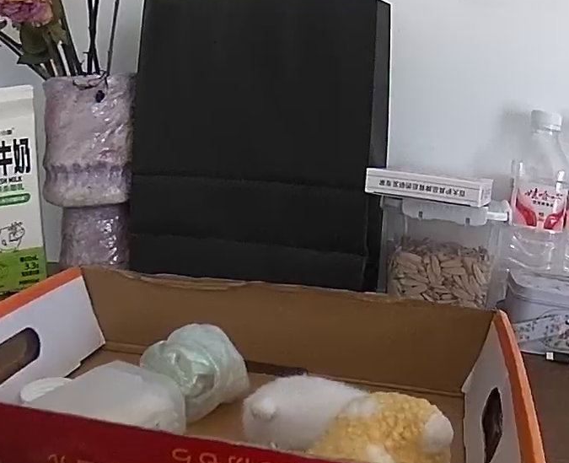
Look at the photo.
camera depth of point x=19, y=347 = 397mm
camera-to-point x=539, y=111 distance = 601mm
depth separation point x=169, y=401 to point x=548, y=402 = 101mm
